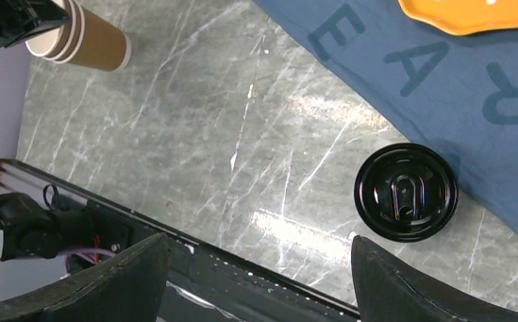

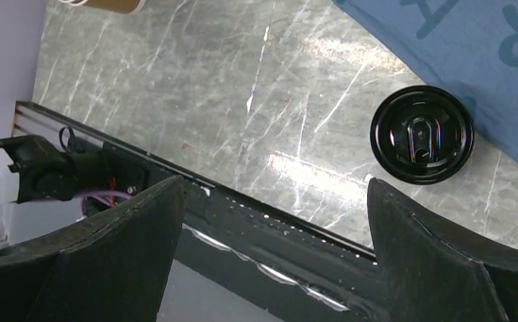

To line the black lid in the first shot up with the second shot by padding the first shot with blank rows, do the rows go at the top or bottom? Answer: bottom
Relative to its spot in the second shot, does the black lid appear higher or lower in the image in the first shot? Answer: lower
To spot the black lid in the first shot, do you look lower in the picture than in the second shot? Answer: yes
